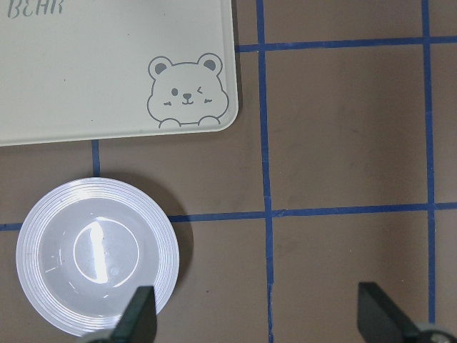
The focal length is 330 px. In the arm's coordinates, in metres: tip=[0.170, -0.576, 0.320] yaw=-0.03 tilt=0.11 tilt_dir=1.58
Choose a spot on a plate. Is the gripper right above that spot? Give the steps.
Plate: pixel (97, 239)
Where the gripper would land: (240, 215)
Offset right in the image ~ -0.206 m
Offset up in the image ~ -0.029 m
Image right, in the arm's axes = (cos(yaw), sin(yaw)) = (cos(-0.03), sin(-0.03)) = (1.000, -0.030)
Image up, in the arm's axes = (-sin(yaw), cos(yaw)) = (0.030, 1.000)
Move = offset right * image right + offset up * image up = -0.206 * (1.000, -0.030) + (-0.029) * (0.030, 1.000) = (-0.207, -0.023) m
Target = tip + move = (0.170, -0.576) + (-0.207, -0.023) = (-0.037, -0.599) m
Distance to move = sqrt((-0.207)**2 + (-0.023)**2) = 0.208 m
Lined up (within 0.02 m)? 0.208 >= 0.02, so no
